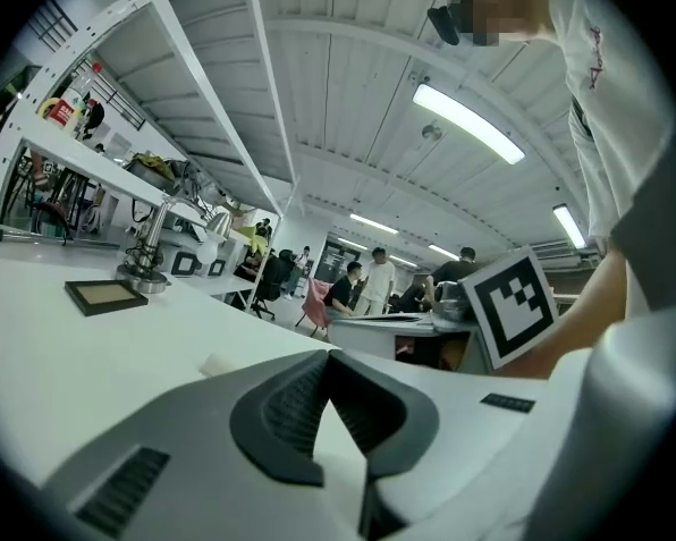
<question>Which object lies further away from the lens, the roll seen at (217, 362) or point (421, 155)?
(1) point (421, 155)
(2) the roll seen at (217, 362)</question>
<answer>(1)</answer>
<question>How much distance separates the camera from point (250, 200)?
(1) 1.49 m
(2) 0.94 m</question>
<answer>(1)</answer>
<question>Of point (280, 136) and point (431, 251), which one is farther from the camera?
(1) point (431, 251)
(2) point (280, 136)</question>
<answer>(1)</answer>
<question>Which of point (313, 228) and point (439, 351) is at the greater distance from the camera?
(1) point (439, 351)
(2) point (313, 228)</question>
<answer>(2)</answer>
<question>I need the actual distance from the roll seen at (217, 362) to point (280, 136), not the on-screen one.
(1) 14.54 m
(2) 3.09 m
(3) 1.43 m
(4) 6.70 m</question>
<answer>(3)</answer>
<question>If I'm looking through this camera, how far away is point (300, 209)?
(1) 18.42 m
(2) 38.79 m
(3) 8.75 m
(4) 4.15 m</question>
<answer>(4)</answer>
